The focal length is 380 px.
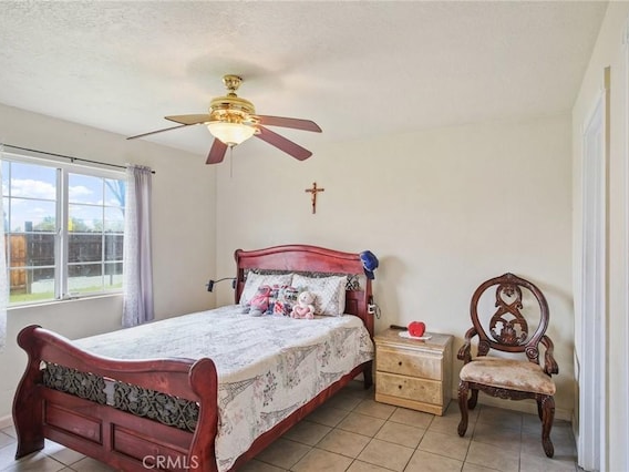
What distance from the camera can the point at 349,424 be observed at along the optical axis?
301 centimetres

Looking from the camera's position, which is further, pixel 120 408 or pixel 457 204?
pixel 457 204

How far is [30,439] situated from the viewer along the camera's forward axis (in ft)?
8.25

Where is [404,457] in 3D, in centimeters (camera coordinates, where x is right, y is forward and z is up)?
(61, 255, -149)

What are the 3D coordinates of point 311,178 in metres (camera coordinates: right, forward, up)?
(-0.03, 4.30, 0.65)

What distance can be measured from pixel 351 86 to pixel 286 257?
2.15 m

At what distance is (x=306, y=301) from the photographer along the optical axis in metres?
3.65

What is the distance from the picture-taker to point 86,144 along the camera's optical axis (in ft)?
11.8

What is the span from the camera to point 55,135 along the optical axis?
3.36 m

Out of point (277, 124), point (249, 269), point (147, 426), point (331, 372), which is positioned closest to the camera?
point (147, 426)

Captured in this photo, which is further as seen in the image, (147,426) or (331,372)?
(331,372)

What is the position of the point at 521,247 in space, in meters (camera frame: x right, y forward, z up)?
(1.78, 3.26, -0.10)

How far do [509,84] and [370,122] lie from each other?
3.88 ft

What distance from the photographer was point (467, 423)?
9.49 feet

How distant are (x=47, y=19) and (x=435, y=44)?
1.96m

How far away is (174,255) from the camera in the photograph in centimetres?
447

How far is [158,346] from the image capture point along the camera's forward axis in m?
2.61

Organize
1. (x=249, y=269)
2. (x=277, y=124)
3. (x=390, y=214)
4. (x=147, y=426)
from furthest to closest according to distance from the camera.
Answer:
(x=249, y=269) → (x=390, y=214) → (x=277, y=124) → (x=147, y=426)

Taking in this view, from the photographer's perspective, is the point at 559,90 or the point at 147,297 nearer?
the point at 559,90

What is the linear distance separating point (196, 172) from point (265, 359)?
311 cm

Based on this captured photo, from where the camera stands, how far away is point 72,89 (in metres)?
2.71

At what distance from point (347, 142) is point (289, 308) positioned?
6.03ft

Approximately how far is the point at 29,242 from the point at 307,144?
273cm
